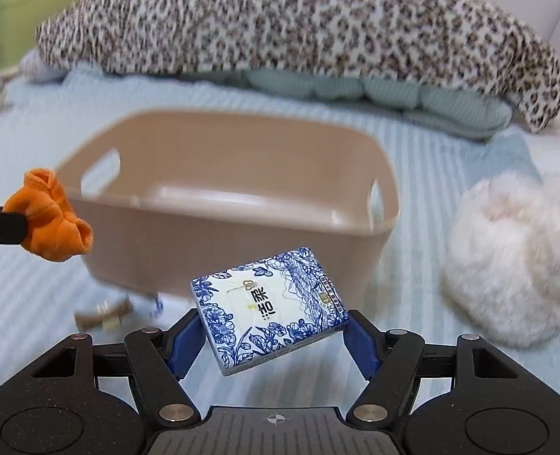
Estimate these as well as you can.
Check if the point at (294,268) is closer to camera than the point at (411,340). no
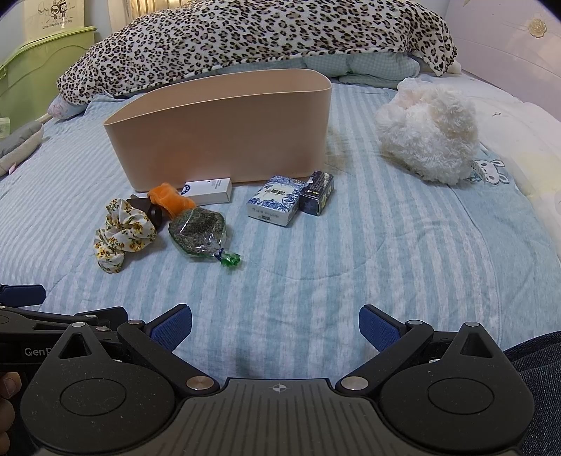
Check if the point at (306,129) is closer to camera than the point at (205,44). yes
